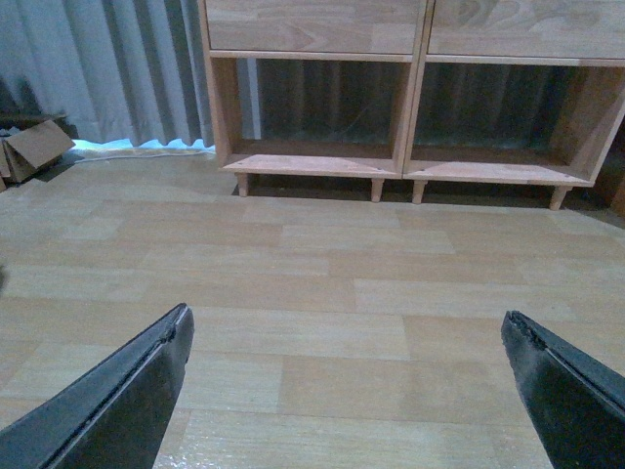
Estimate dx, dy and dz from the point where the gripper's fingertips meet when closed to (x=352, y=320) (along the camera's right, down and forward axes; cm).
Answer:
(7.8, 15.3, 73.7)

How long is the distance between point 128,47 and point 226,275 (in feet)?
3.923

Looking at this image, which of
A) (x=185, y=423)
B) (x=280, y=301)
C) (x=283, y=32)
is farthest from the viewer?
(x=283, y=32)

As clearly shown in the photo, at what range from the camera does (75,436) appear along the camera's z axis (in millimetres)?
61

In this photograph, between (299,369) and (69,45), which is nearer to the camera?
(299,369)

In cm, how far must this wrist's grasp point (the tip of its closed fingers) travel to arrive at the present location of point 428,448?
60.9

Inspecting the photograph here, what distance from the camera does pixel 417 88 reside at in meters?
1.122

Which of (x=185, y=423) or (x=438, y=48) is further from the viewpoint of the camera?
(x=438, y=48)

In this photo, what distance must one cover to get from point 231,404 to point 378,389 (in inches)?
10.13

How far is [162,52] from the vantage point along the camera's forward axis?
1.565 m

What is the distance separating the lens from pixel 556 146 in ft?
4.788

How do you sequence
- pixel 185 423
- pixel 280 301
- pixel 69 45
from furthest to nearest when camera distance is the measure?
pixel 69 45
pixel 280 301
pixel 185 423

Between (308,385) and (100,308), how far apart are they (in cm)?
49.6

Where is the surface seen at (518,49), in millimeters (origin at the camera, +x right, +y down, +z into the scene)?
(556, -513, 1041)

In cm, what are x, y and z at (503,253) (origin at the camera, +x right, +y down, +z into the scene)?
(52.4, 3.8, 106.1)

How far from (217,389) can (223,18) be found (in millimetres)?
924

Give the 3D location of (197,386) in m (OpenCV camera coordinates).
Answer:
(-0.203, 0.261, 0.690)

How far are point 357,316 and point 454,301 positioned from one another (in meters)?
0.232

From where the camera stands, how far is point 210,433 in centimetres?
61.9

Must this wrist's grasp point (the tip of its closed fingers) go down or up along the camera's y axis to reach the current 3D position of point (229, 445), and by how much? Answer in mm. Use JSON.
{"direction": "down", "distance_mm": 298}

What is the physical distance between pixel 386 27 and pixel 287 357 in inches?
33.99

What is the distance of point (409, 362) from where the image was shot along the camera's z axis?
0.750m

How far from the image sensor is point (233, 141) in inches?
55.63

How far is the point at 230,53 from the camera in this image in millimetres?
1078

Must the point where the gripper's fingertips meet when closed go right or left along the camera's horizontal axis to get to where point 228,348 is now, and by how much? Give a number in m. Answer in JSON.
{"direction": "left", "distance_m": 0.174}

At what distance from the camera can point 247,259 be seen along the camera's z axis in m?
1.011

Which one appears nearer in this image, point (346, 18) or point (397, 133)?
point (346, 18)
